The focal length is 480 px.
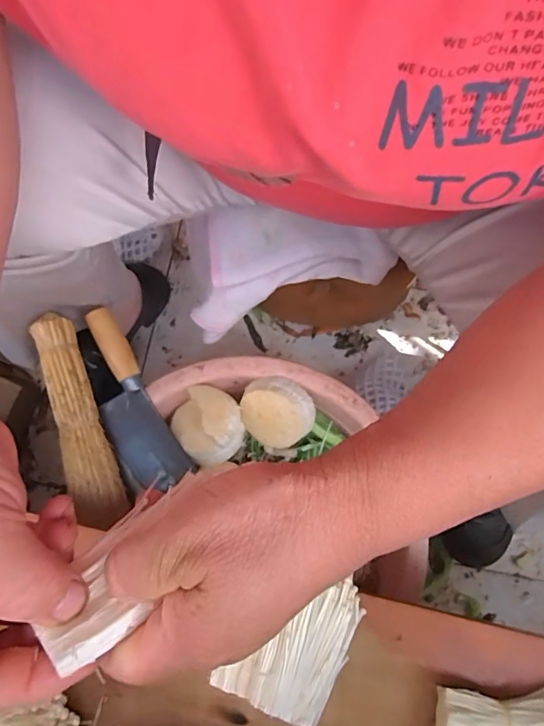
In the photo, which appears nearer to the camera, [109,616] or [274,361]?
[109,616]

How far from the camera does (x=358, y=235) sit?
1.556ft

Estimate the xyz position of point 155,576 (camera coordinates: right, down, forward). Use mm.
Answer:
(-42, 78, 171)

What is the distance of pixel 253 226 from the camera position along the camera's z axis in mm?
488

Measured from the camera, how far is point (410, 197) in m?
0.212

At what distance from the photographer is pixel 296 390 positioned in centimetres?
53.4

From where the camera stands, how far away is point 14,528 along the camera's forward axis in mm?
166

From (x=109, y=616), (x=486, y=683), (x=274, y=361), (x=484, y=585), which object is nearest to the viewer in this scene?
(x=109, y=616)

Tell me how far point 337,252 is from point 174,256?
1.212ft

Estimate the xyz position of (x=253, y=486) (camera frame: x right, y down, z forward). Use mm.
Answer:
(-7, 47, 177)

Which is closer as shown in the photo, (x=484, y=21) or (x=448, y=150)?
(x=484, y=21)

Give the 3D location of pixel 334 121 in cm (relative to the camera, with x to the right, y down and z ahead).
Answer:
(2.3, -8.6, 17.5)

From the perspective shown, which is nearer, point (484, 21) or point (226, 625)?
point (484, 21)

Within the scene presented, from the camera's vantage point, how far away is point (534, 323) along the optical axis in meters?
0.182

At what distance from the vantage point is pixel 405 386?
2.168 ft

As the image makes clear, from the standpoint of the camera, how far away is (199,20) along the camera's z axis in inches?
6.50

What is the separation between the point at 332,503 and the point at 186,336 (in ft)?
1.942

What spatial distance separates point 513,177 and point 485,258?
0.443ft

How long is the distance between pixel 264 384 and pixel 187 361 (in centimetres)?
23.6

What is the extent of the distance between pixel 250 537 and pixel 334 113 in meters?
0.154

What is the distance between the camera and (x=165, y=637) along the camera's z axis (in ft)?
0.564

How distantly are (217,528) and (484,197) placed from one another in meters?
0.177

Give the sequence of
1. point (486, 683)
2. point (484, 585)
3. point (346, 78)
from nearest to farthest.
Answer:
point (346, 78)
point (486, 683)
point (484, 585)
